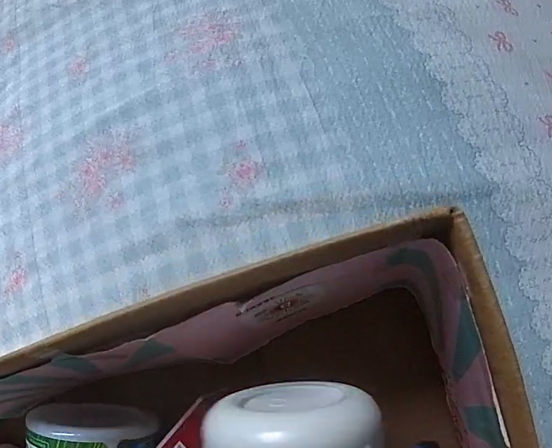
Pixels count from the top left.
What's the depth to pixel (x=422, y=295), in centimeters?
16.1 cm
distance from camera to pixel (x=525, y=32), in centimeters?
20.5 cm
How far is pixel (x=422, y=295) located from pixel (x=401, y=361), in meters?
0.034 m
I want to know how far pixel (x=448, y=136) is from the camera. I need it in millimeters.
198 mm
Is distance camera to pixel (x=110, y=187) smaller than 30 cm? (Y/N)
Y
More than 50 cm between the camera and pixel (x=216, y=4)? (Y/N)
N
